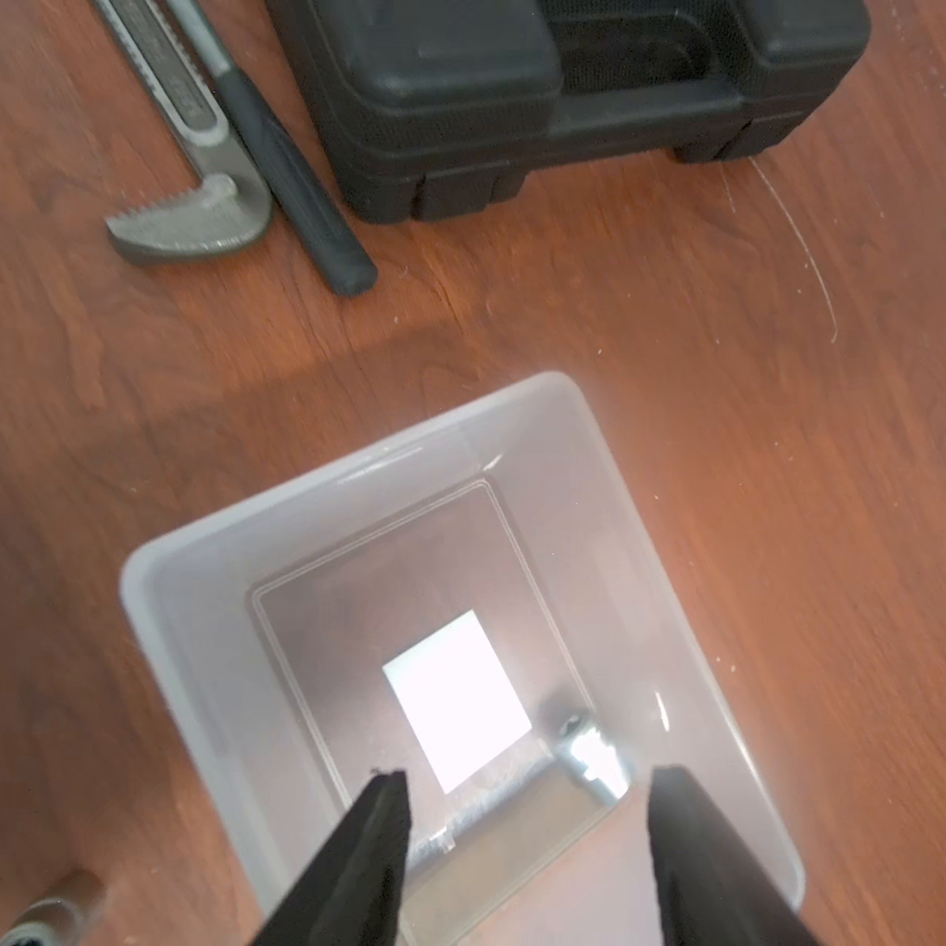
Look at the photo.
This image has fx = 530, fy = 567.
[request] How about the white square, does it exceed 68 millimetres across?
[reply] no
